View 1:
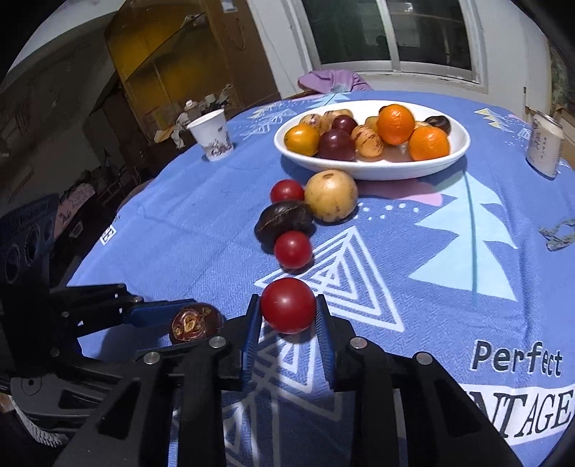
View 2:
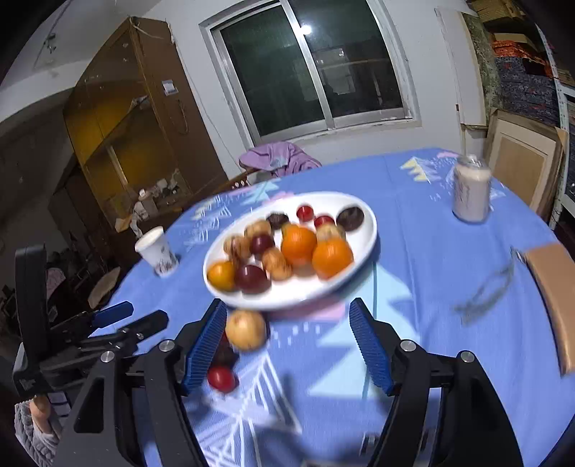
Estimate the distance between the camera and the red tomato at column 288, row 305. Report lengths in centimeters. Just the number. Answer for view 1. 10.9
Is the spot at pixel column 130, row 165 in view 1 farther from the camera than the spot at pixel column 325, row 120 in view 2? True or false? true
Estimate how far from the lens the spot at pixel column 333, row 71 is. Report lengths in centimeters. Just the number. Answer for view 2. 107.4
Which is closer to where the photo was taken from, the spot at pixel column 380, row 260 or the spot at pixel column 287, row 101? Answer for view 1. spot at pixel column 380, row 260
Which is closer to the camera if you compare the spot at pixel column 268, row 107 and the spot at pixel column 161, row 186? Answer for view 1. spot at pixel column 161, row 186
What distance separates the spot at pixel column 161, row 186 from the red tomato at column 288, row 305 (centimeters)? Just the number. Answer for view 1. 37.4
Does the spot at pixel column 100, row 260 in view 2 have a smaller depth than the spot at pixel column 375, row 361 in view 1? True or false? false
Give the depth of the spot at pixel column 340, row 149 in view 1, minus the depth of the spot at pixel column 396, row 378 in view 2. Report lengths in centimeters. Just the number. 14.2
